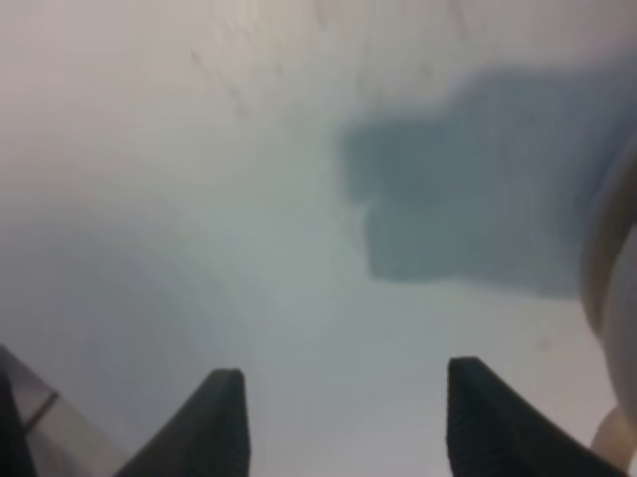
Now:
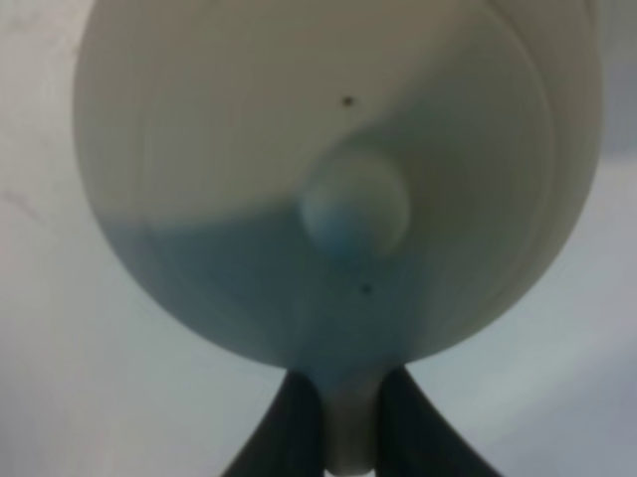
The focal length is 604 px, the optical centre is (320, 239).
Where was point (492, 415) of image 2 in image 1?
out of view
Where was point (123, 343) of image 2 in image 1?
[365, 404]
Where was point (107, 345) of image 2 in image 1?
[348, 399]
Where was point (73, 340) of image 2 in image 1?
[316, 381]
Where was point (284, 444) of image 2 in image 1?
on the gripper
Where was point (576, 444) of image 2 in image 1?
out of view
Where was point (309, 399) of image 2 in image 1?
on the gripper
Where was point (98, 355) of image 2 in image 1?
[331, 404]
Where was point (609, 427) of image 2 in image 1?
out of view
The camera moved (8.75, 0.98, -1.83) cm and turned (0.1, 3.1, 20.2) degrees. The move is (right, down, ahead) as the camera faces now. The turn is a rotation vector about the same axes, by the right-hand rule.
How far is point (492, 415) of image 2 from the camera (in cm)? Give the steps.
Same point in image 1: out of view, so can't triangulate
Depth ~ 23.0 cm
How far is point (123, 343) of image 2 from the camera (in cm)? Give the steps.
Same point in image 1: (365, 404)
Lens distortion: small
With the camera's turn undone = (365, 404) rotated by (-0.1, -3.1, -20.2) degrees = (387, 384)
Parallax in x = 387 - 123 = 264 px
Pixels from centre = 387 - 320 = 67 px
Depth = (focal length * move right - pixels from centre * move ahead) / parallax = (604 * 8.75 - 67 * (-1.83)) / 264 = (5285 - (-122.61)) / 264 = 5407.61 / 264 = 20.5 cm
